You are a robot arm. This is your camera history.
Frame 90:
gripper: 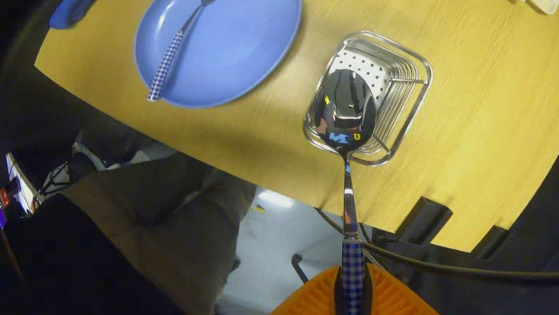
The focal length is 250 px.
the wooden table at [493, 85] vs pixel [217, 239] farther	pixel [217, 239]
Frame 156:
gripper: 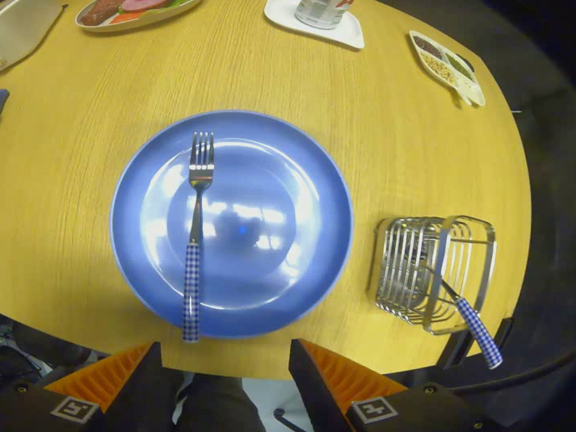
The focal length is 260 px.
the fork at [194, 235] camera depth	216 millimeters
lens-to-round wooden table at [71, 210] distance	203 millimeters
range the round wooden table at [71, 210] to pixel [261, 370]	276 millimeters
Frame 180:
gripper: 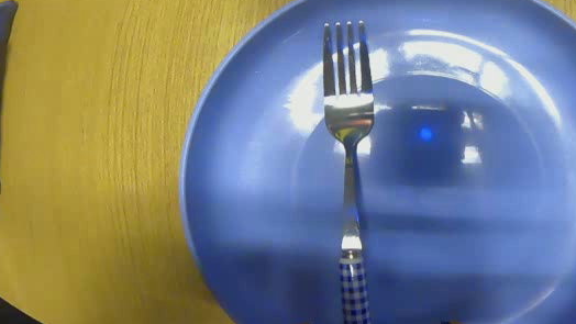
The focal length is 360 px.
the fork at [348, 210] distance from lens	153 millimeters
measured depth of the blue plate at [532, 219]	136 millimeters
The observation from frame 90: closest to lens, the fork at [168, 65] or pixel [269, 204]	the fork at [168, 65]
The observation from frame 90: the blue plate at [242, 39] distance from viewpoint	252 millimeters
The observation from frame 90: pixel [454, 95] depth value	237 millimeters
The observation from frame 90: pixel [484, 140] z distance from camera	245 millimeters
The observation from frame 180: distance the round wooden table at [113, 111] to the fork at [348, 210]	162 millimeters
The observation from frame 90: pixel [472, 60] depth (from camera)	217 millimeters
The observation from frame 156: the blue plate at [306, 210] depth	249 millimeters
